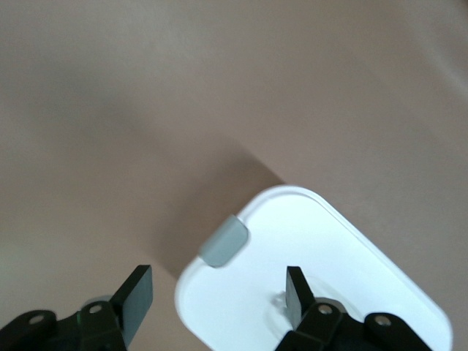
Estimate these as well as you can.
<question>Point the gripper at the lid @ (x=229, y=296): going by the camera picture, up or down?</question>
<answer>Down.</answer>
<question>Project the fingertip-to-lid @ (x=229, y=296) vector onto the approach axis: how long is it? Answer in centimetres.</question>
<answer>17.9 cm.</answer>
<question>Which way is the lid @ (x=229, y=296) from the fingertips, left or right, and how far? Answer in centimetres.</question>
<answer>0.2 cm right.</answer>
